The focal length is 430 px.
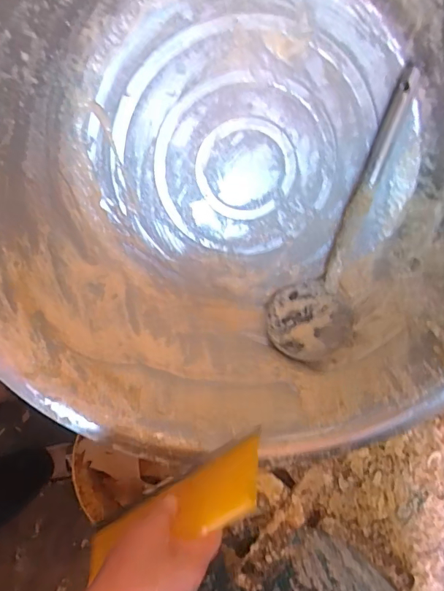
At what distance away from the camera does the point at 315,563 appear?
0.71m

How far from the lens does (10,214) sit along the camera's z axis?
1.341 feet

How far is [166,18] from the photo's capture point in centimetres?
41.9

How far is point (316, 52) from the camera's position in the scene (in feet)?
1.44

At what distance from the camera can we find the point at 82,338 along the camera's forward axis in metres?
0.47

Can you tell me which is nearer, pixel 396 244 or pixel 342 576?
pixel 396 244

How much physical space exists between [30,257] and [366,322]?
398mm

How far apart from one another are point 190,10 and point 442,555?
1111 mm

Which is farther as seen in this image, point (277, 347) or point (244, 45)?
point (277, 347)

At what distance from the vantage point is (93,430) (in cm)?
43.0

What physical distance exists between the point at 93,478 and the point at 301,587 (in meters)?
0.37

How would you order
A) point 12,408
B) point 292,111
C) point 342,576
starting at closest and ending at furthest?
point 292,111 → point 342,576 → point 12,408

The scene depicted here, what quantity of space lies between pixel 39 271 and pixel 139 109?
0.20 m

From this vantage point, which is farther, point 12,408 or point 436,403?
point 12,408

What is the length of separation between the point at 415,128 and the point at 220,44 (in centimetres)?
23.3

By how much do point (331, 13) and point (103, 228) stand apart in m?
0.33

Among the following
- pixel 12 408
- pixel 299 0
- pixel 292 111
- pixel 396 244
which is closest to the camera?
pixel 299 0

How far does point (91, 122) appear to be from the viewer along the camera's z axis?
460mm

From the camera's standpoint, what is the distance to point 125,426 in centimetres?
43.9

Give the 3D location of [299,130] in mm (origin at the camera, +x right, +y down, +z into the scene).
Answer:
(87, -184, 477)

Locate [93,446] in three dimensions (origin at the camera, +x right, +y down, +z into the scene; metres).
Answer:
(-0.217, 0.254, 0.722)

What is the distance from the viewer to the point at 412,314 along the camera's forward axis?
0.50 m

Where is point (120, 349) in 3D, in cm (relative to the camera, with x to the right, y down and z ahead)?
(-11.8, 6.2, 49.8)
